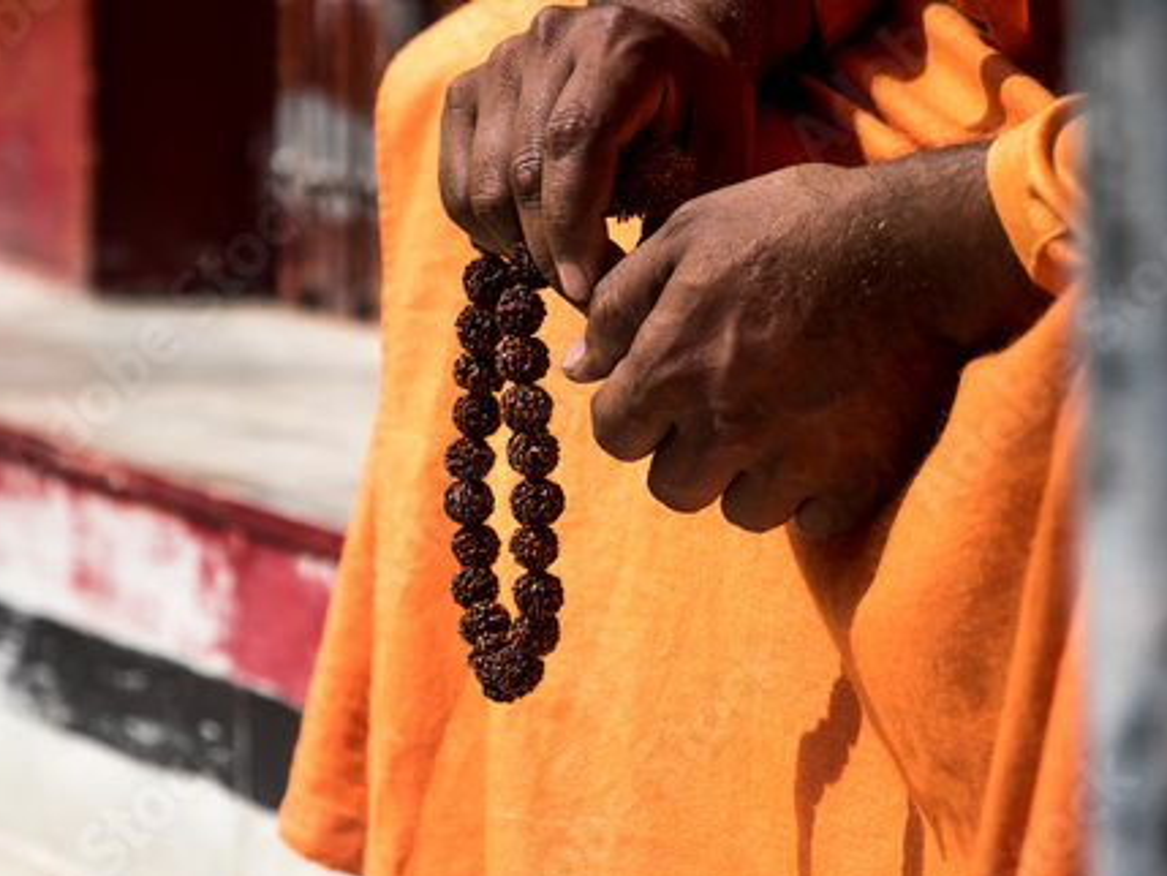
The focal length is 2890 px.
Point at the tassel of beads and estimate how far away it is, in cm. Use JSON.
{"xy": [529, 452], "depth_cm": 83.3}
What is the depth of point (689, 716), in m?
0.885
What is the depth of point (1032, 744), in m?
0.711
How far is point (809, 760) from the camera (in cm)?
84.0
